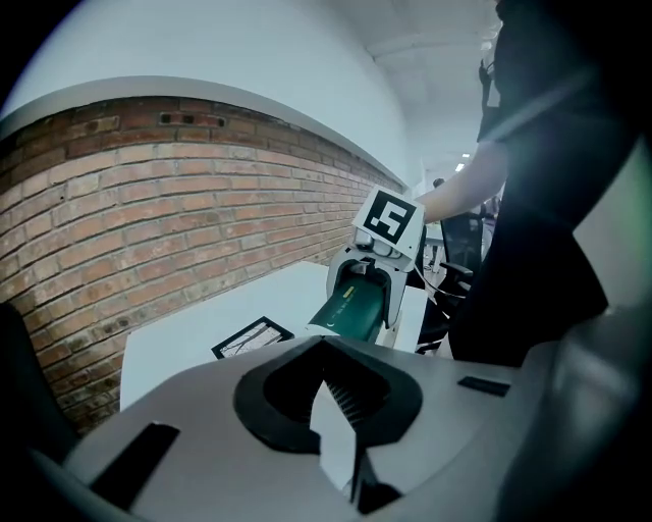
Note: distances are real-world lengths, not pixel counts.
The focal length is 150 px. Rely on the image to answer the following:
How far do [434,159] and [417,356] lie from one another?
13.310ft

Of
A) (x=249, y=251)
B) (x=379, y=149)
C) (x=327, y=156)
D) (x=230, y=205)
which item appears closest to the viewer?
(x=230, y=205)

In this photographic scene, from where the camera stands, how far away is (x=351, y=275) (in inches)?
10.47

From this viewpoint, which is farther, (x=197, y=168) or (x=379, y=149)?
(x=379, y=149)

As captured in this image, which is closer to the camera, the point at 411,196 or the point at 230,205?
the point at 230,205

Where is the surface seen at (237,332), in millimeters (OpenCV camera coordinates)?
(-202, 168, 318)

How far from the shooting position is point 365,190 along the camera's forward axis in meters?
1.32

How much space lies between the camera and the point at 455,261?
84.4 centimetres

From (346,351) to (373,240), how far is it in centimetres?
15.7

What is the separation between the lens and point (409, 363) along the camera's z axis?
0.200 feet

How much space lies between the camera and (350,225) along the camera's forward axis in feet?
3.96

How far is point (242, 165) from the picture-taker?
488 millimetres

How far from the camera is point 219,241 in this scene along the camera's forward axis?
1.584 feet

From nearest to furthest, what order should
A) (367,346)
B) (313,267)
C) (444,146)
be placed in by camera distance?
(367,346)
(313,267)
(444,146)

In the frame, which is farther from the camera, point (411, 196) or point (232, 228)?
point (411, 196)

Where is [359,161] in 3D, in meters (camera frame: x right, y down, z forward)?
(0.306, -0.855, 1.151)

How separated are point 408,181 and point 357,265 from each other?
9.759 feet

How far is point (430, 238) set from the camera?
1401 mm

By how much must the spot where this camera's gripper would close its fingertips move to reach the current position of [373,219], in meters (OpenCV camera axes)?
(0.057, -0.108, 0.078)

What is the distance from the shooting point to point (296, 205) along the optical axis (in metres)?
0.74

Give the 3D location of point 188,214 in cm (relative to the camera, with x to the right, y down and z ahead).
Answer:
(-42.5, -15.1, 38.5)

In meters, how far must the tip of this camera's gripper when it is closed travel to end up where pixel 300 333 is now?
0.26

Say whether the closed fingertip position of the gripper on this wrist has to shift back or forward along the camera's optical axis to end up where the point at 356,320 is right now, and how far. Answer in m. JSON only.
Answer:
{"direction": "forward", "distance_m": 0.066}

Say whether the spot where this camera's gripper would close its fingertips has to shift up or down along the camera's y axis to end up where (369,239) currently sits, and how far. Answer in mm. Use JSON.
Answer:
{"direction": "up", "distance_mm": 84}

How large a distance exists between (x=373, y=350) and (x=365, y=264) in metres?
0.18

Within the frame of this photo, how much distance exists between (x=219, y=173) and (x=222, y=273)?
359 mm

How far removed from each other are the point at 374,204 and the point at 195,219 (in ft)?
1.74
